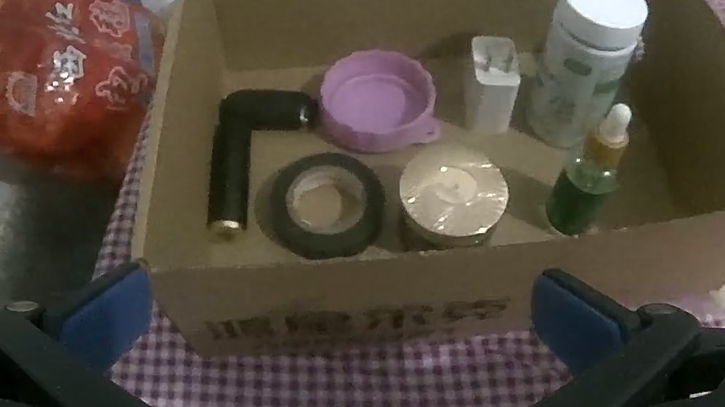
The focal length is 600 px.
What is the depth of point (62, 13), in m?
0.749
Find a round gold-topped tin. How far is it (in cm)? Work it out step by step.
Pixel: (453, 197)
Opposite edges: (399, 195), (508, 195)
Apparent size = 508 - 399 = 109 px
Real size ≈ 5.7 cm
Depth = focal length · real size / apparent size = 600 · 5.7 / 109 = 31.4 cm
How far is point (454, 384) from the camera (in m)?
0.266
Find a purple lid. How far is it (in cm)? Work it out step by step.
Pixel: (377, 100)
Opposite edges: (319, 107), (436, 94)
Apparent size = √((436 - 319)² + (107 - 94)²) = 118 px
Real size ≈ 7.2 cm
Depth = focal length · real size / apparent size = 600 · 7.2 / 118 = 36.6 cm
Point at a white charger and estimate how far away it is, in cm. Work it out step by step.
Pixel: (492, 95)
Opposite edges: (487, 135), (497, 36)
Apparent size = √((497 - 487)² + (135 - 36)²) = 100 px
Real size ≈ 6.1 cm
Depth = focal length · real size / apparent size = 600 · 6.1 / 100 = 36.6 cm
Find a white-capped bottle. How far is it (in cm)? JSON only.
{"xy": [586, 63], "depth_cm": 29.9}
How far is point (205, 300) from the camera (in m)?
0.221
